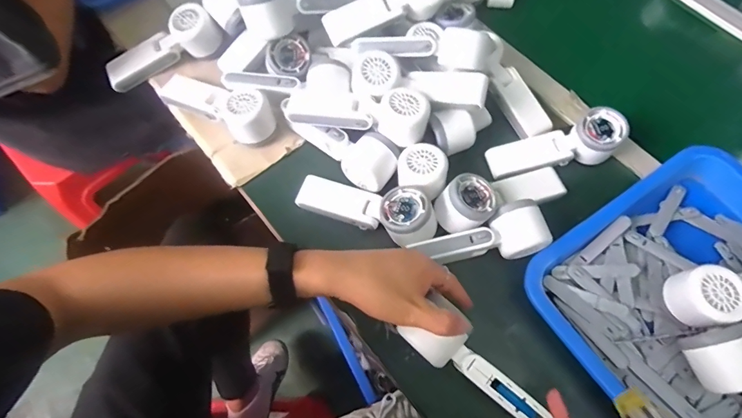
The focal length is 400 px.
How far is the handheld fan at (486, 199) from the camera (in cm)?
47.5
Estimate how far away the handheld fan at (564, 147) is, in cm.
50.9
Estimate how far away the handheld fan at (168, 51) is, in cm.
56.5
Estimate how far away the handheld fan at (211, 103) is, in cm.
51.0
